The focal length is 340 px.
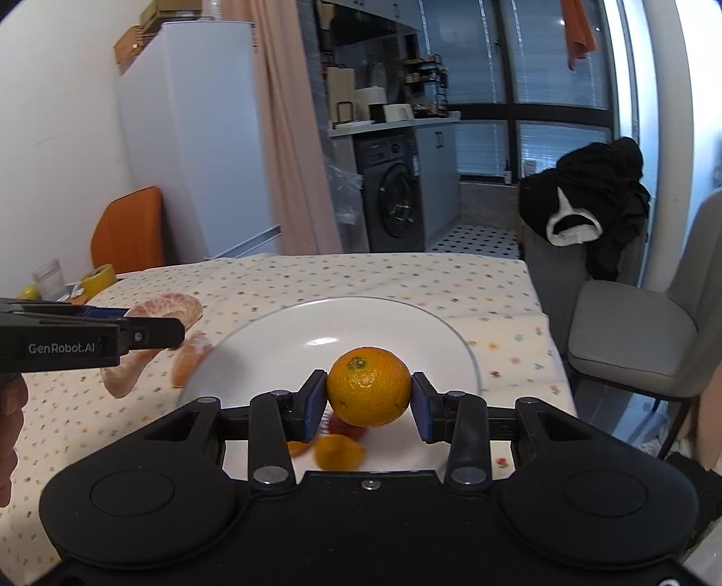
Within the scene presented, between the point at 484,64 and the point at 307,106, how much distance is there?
5.900ft

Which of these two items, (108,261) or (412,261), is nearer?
(412,261)

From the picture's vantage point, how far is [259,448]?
0.07 meters

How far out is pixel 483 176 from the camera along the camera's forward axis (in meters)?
2.49

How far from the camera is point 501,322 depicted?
281 millimetres

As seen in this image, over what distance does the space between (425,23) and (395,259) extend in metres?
2.84

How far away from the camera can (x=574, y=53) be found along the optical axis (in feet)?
4.00

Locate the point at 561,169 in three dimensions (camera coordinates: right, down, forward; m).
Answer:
(0.588, -0.399, 0.869)

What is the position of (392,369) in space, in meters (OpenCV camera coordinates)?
(0.009, 0.028, 0.131)

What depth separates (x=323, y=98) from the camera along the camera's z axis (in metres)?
1.32

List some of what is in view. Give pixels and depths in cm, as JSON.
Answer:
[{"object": "segment", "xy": [167, 309], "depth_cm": 19.2}, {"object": "plate", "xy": [361, 325], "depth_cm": 28.0}]

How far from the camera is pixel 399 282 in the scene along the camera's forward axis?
1.285ft

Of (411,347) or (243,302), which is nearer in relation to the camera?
(411,347)

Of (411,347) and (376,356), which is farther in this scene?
(411,347)

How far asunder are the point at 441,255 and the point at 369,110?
1776 mm

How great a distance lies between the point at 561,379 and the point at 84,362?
0.29 metres

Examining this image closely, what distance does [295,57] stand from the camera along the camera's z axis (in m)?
1.02

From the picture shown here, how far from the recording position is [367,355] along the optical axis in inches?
5.35
